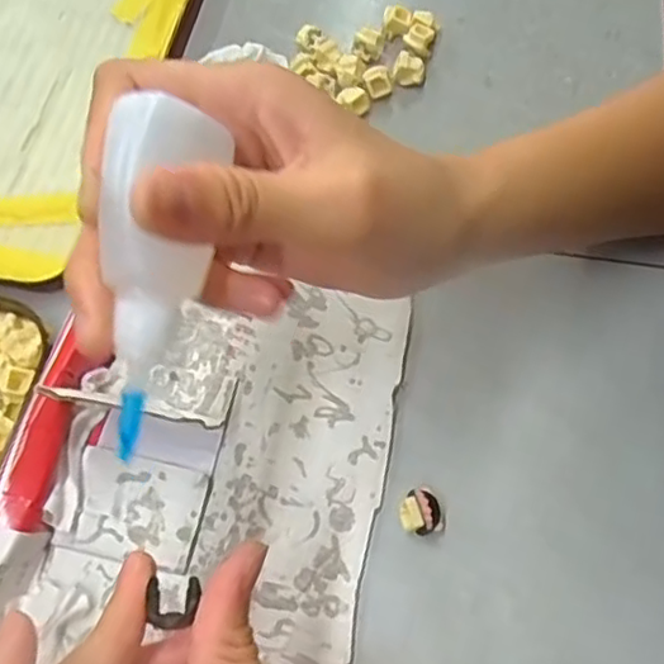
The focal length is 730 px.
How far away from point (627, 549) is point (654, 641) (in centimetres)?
3.1

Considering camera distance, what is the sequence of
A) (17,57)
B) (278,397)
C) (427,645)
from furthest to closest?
1. (17,57)
2. (278,397)
3. (427,645)

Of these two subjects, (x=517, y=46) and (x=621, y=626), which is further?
(x=517, y=46)

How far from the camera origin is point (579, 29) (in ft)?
1.223

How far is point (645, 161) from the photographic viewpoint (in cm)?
27.6

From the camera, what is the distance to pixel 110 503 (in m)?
0.283

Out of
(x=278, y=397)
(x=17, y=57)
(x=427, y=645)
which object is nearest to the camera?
(x=427, y=645)

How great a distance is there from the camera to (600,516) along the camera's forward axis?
0.910 ft

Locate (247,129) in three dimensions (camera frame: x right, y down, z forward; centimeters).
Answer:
(-2.4, -5.7, 20.4)

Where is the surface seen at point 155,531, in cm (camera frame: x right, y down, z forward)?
(-6.5, 7.4, 27.9)

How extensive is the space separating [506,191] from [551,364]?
0.100m

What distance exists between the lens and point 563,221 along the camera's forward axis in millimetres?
264

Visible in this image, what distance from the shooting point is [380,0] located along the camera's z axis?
38.5 cm

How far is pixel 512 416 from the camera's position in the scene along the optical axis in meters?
0.295

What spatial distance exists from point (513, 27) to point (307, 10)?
110 mm

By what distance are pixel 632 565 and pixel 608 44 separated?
25.5 centimetres

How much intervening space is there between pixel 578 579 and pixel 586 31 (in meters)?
0.271

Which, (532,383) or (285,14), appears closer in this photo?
(532,383)

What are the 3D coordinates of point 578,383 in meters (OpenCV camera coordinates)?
(0.102, 0.021, 0.301)

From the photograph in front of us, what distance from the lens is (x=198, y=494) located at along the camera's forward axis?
0.284m

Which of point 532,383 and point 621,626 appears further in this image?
point 532,383

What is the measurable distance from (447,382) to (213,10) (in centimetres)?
23.7

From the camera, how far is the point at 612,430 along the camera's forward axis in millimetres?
290
